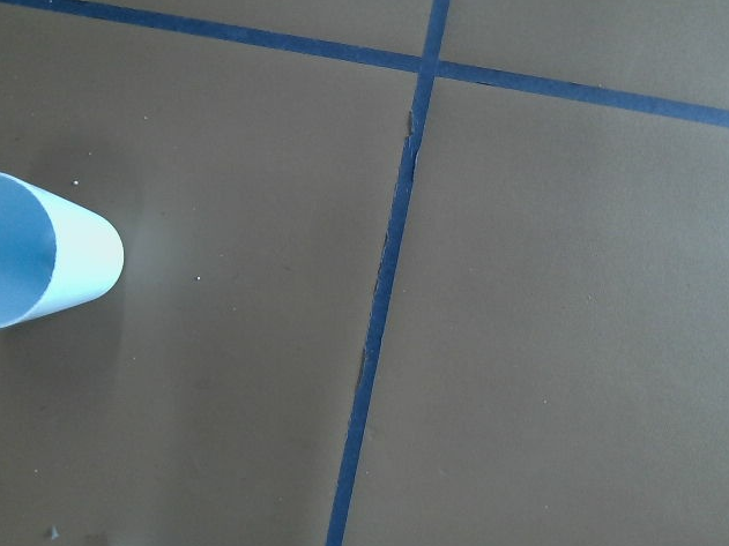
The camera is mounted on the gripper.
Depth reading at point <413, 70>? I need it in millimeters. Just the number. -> 329
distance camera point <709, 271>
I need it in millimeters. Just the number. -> 319
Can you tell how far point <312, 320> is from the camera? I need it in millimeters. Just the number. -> 332
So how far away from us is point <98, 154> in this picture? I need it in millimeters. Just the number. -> 339
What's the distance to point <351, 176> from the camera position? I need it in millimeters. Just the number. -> 331
